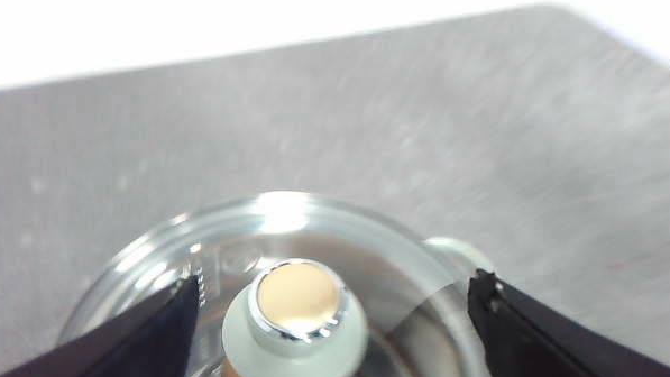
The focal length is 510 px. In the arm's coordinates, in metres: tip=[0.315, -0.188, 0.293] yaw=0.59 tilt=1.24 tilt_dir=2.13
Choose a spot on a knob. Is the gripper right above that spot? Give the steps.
Knob: at (294, 321)
Spot straight below the gripper: below the image
Gap right in the image ≈ -0.009 m
Gap up in the image ≈ 0.051 m
Image right, in the arm's axes = (cos(yaw), sin(yaw)) = (cos(0.59), sin(0.59)) = (0.831, 0.556)
Image up, in the arm's axes = (-sin(yaw), cos(yaw)) = (-0.556, 0.831)
Move = gap right * image right + gap up * image up = -0.009 * (0.831, 0.556) + 0.051 * (-0.556, 0.831) = (-0.036, 0.037) m
Target = tip + move = (0.315, -0.188) + (-0.036, 0.037) = (0.279, -0.151) m
Length of the move = sqrt((-0.036)^2 + 0.037^2) = 0.052 m
Lined up (within 0.02 m)? 0.052 >= 0.02, so no
